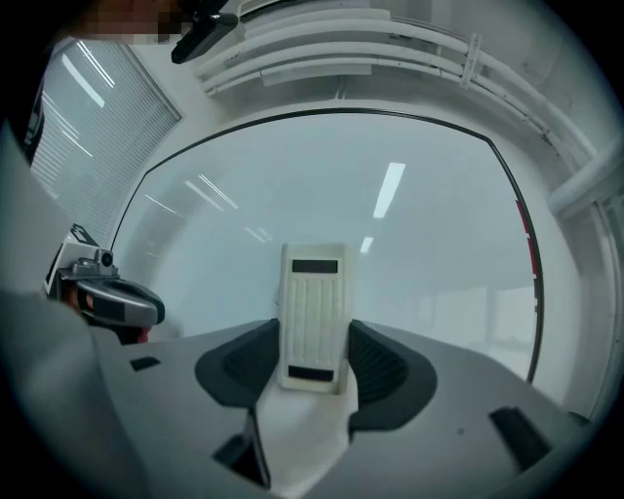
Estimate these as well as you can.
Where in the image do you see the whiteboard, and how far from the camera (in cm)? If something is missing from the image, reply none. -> <409, 224>, 14cm
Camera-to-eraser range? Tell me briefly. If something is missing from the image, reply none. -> I'd say 9cm.
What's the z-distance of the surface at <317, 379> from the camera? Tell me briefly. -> 9cm from the camera.
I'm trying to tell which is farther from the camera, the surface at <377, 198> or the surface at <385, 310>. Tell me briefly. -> Probably the surface at <377, 198>.
